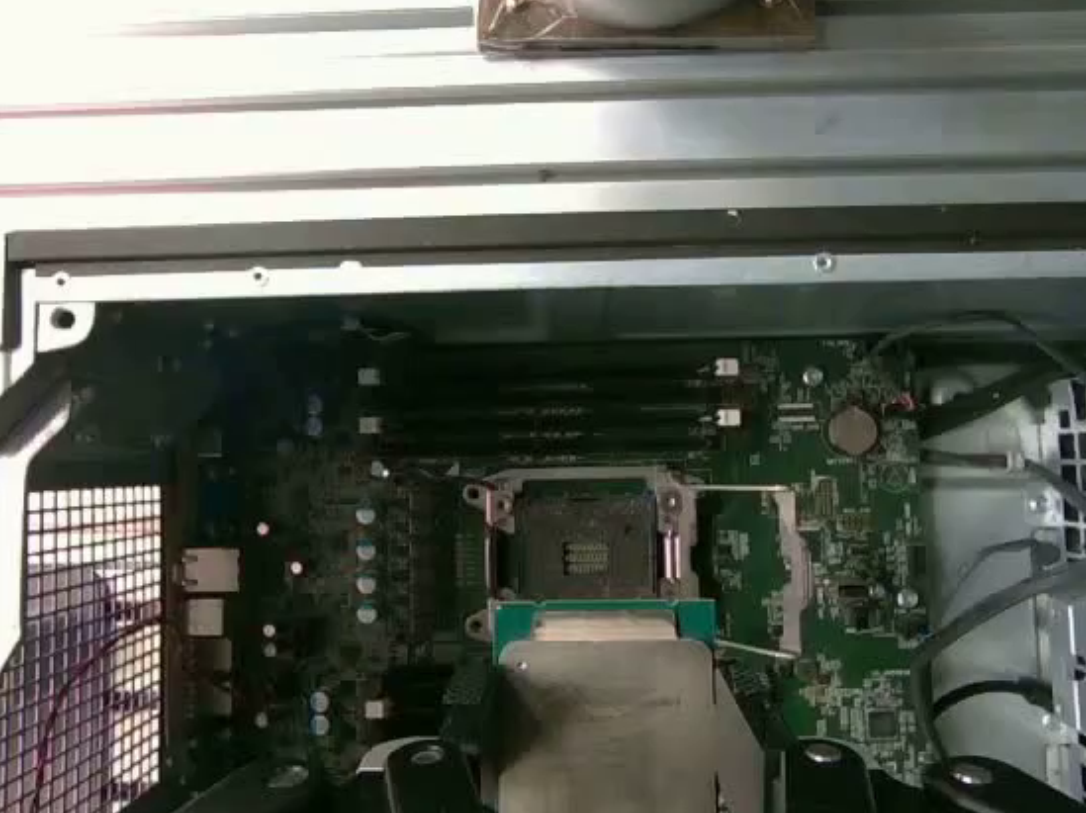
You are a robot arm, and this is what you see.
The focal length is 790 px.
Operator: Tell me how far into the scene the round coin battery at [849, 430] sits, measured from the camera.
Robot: Approx. 12.9 in.
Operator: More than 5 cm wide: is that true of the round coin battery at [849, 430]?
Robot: No.
